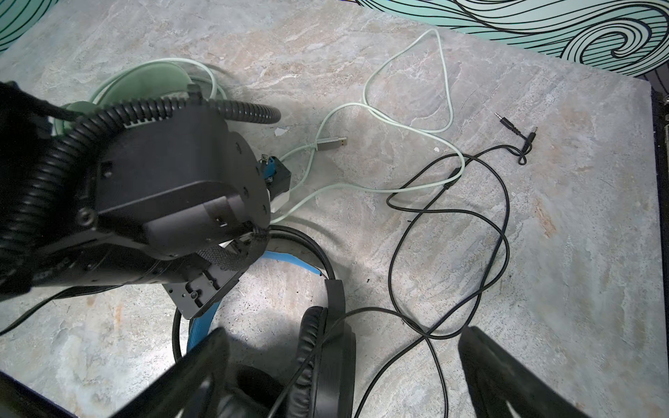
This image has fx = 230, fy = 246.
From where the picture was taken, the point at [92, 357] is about 28.0 centimetres away.
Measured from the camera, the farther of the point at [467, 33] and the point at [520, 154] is the point at [467, 33].
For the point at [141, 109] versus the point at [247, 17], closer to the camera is the point at [141, 109].
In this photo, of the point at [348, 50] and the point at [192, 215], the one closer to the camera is the point at [192, 215].
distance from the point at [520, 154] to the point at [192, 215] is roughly 42.6 centimetres
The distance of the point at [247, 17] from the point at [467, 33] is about 42.8 centimetres.
